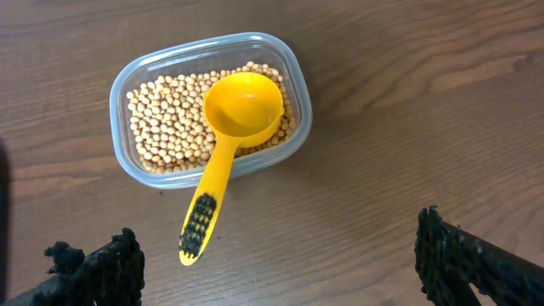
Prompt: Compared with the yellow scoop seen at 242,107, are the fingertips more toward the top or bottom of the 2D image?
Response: The fingertips are nearer the bottom of the 2D image than the yellow scoop seen at 242,107.

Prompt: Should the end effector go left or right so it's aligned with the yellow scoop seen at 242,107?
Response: My answer: left.

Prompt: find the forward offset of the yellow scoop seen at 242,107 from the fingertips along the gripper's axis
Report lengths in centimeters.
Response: 16.7 cm more.

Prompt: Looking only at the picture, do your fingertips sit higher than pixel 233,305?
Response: Yes.

